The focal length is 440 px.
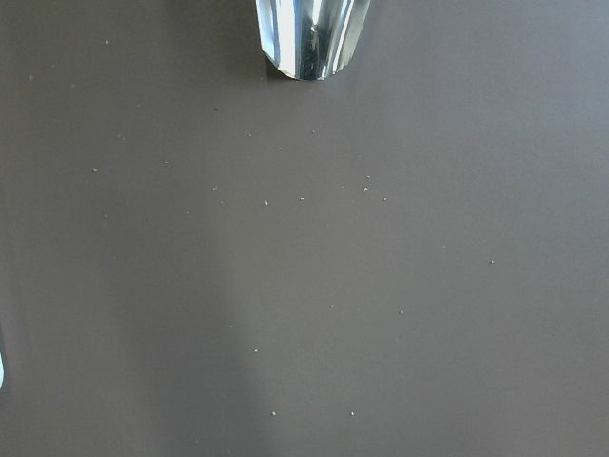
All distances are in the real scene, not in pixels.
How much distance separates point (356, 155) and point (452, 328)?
0.542 feet

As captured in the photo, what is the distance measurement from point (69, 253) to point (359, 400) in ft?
0.871

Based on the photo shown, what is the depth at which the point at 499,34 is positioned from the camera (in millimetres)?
349

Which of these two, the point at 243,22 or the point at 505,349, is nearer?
the point at 243,22

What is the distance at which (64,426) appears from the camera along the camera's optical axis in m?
0.364

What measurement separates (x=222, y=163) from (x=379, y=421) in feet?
0.827

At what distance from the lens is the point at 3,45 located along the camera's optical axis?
33.7 cm

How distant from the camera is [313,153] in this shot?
352 millimetres

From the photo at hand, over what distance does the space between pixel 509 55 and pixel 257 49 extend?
0.201m

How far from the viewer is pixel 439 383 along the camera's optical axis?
37.2 cm

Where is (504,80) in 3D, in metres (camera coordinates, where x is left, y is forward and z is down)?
(-0.159, 0.352, -0.117)

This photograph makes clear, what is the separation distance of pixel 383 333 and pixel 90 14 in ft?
1.124

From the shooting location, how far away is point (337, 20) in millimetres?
319

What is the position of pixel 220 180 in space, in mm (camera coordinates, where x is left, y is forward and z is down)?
(68, 351, -37)

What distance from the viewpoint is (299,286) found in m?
0.361

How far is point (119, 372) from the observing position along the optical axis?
1.186ft

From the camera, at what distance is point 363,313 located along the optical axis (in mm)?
364

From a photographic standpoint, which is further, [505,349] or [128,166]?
[505,349]

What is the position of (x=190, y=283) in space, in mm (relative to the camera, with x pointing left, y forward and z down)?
(93, 357, 46)

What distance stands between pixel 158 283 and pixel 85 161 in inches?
4.41

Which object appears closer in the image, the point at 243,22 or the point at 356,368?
the point at 243,22
